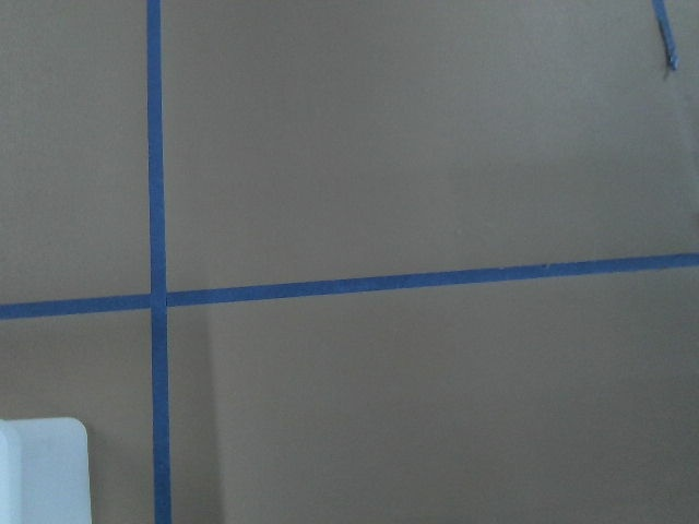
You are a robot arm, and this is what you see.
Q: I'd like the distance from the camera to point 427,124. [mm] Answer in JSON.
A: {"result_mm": 375}
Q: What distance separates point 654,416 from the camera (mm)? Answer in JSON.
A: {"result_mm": 344}
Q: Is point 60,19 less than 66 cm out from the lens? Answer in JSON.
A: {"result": true}
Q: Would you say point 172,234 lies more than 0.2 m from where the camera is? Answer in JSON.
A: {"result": true}
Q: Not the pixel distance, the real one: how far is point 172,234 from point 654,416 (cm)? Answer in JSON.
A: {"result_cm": 35}
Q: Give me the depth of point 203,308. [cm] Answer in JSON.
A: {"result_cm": 34}
